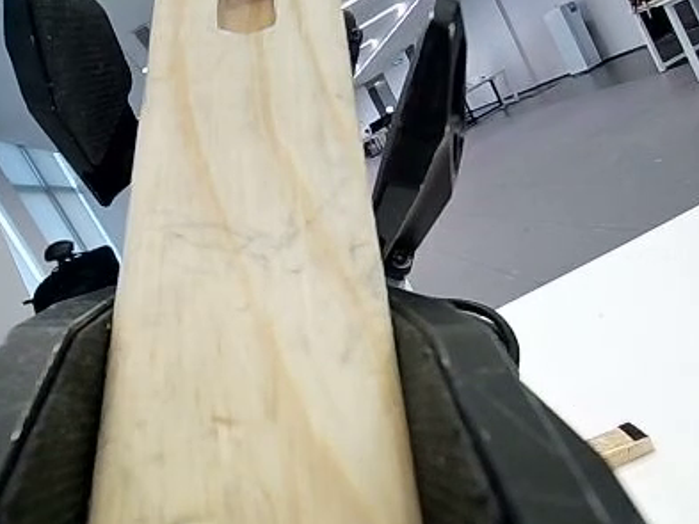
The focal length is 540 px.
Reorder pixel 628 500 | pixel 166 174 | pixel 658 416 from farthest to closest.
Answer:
pixel 658 416 → pixel 166 174 → pixel 628 500

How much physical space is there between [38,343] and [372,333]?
44mm

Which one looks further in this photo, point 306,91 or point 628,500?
point 306,91

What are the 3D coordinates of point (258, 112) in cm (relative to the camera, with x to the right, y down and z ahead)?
(-1.5, -2.5, 8.8)

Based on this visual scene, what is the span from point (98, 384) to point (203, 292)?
0.019 meters

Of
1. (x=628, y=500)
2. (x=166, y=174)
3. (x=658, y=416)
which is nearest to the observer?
(x=628, y=500)

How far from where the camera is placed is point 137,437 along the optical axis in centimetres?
6.5

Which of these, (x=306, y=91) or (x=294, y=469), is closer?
(x=294, y=469)

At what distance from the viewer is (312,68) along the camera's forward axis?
0.306 ft

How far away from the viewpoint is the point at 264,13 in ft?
0.317

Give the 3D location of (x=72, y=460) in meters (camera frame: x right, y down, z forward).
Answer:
(-0.033, 0.024, 0.059)

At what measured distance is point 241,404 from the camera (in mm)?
67

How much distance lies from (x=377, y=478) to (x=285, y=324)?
0.073 feet

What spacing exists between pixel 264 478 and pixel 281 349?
1.6 centimetres

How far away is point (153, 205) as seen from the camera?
7.9 centimetres

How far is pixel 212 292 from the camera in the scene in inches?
2.90

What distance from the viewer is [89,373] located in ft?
0.217

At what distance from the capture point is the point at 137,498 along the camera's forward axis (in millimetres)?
62

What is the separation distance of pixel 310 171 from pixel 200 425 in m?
0.042

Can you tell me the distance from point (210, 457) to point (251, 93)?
0.191 ft

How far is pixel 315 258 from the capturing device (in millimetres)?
78

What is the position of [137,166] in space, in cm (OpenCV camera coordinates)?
(-3.4, -1.6, 8.3)

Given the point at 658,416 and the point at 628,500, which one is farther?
the point at 658,416
